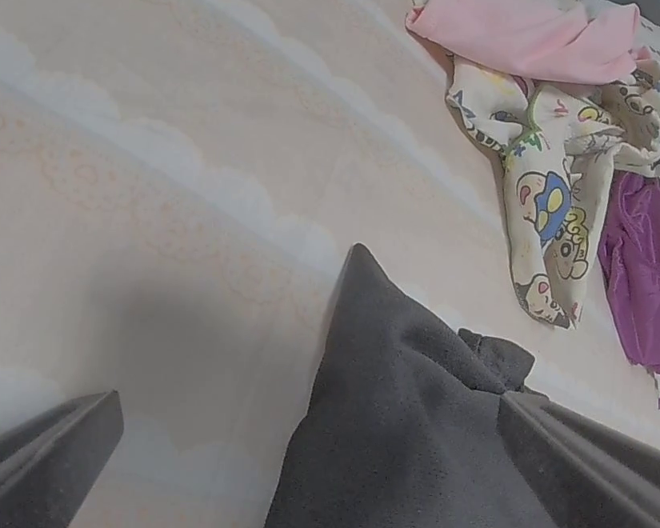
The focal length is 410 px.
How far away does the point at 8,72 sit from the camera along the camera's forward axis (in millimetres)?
88

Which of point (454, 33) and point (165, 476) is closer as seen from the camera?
point (165, 476)

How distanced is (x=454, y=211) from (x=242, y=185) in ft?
0.408

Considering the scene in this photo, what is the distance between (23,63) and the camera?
0.299 ft

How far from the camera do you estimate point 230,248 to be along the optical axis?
4.97 inches

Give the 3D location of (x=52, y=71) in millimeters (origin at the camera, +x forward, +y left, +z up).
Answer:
(97, 81, 54)

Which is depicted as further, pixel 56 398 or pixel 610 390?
pixel 610 390

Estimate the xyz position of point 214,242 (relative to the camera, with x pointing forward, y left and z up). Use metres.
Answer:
(0.123, 0.035, 0.006)

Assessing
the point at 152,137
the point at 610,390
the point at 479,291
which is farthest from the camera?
the point at 610,390

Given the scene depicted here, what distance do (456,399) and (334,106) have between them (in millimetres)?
125

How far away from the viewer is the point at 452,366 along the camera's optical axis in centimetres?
13.9

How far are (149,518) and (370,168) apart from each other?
150mm

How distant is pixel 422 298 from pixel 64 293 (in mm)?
139

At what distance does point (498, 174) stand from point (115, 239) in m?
0.236

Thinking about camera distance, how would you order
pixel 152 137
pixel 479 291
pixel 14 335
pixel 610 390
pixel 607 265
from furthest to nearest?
pixel 607 265 > pixel 610 390 > pixel 479 291 > pixel 152 137 > pixel 14 335

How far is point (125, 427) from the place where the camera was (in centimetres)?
9.7

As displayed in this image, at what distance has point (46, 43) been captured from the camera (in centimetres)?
9.6

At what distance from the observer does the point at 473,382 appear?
0.460 feet

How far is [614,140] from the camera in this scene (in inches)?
9.29

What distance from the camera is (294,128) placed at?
15.3 cm

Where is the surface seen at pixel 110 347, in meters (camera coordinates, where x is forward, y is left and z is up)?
(0.098, 0.056, -0.023)

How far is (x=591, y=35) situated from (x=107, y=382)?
306mm
